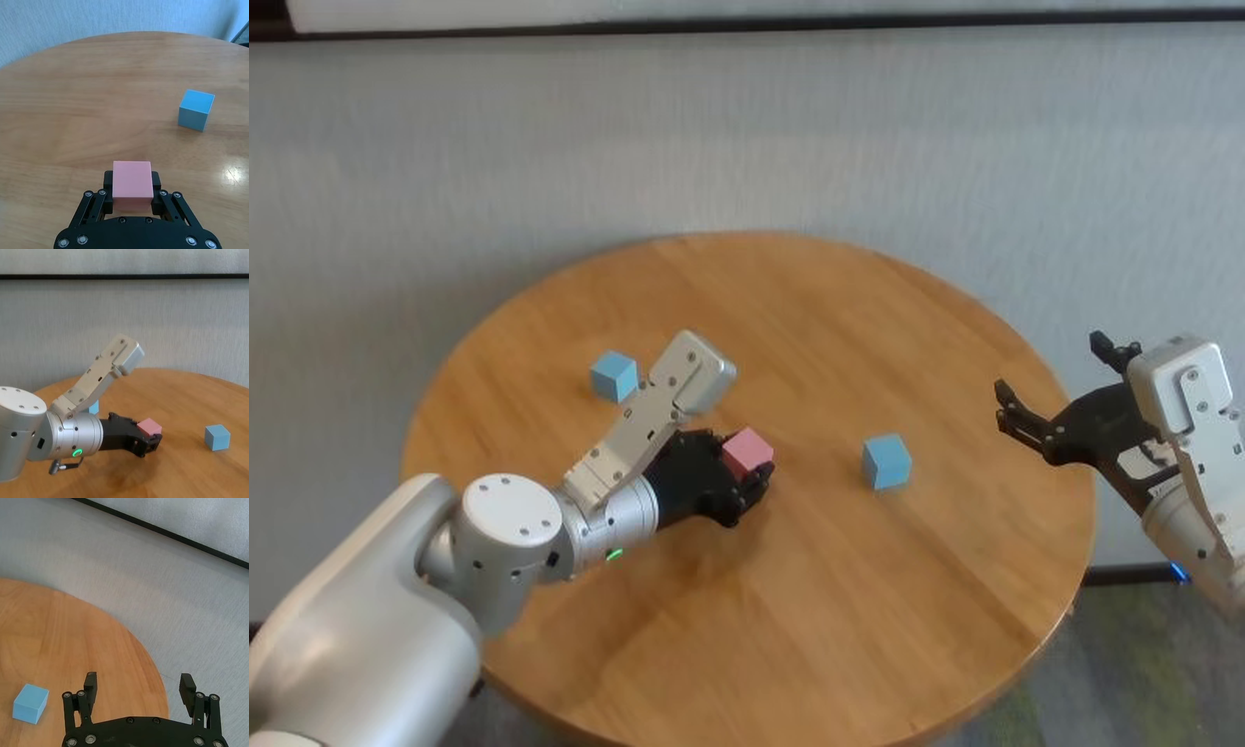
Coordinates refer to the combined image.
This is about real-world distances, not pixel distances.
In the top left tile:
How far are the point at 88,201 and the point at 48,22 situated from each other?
415 mm

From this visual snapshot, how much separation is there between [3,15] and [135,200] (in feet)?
1.29

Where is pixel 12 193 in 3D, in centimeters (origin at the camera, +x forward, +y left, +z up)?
(20.8, 11.8, -7.2)

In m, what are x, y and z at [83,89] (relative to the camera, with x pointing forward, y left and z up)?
(0.307, 0.062, 0.052)

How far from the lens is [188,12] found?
88.4cm

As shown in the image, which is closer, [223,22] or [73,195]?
[73,195]

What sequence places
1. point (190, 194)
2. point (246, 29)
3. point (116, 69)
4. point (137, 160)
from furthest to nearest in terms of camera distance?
point (246, 29), point (116, 69), point (137, 160), point (190, 194)

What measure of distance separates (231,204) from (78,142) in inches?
6.60

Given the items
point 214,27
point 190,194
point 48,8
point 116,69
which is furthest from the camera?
point 214,27

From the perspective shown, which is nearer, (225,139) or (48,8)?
(225,139)

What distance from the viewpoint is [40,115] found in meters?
0.28

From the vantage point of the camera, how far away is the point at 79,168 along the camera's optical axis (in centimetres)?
21.9

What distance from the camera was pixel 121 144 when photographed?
0.23 metres

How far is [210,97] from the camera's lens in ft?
0.73

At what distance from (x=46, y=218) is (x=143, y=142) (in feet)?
0.41

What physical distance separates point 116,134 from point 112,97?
0.07m

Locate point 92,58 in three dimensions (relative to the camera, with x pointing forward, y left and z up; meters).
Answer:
(0.362, 0.057, 0.118)

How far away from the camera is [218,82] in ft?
0.92

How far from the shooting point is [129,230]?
101 mm

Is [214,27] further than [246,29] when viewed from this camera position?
No

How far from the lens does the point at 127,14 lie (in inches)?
23.57

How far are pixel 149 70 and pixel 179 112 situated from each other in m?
0.12

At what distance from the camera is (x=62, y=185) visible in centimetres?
20.7
